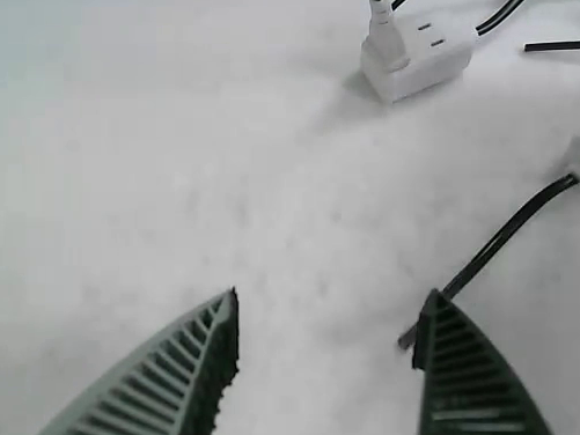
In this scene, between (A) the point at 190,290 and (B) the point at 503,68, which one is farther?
(B) the point at 503,68

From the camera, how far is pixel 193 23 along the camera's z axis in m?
0.305

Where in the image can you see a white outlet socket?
(418,49)

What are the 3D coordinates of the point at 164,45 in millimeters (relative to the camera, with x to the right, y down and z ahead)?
(-72, -99, 299)

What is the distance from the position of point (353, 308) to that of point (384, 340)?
18mm

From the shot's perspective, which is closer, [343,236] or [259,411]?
[259,411]

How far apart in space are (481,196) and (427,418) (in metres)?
0.165

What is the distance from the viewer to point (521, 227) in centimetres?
22.7

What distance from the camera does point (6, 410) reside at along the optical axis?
20.8cm

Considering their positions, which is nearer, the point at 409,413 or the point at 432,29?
the point at 409,413

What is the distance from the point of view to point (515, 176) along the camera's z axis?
0.239m

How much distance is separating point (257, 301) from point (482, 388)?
0.441ft

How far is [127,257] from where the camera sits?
0.773 ft

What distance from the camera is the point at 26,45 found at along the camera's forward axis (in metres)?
0.309

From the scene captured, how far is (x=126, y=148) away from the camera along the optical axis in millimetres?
266

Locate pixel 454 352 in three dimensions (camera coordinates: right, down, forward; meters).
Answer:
(0.032, 0.026, 0.105)

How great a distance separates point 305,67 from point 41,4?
182 mm

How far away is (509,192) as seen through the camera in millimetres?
235
